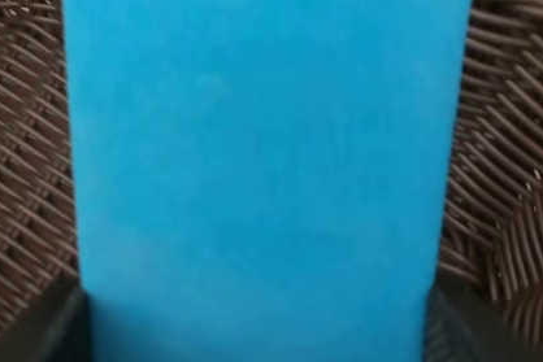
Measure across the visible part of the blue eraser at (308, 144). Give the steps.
Actual span ≈ 4.9 cm
Edge pixels: (72, 144), (450, 144)
Span in the image = 450 - 72 = 378 px
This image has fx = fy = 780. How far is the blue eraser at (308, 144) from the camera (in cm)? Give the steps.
Distance = focal length × actual span / span in the image = 780 × 4.9 / 378 = 10.1 cm
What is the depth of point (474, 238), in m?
0.27
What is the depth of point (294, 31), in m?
0.10
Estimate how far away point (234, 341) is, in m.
0.11
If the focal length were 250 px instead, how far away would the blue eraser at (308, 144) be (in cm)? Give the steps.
Distance = focal length × actual span / span in the image = 250 × 4.9 / 378 = 3.2 cm
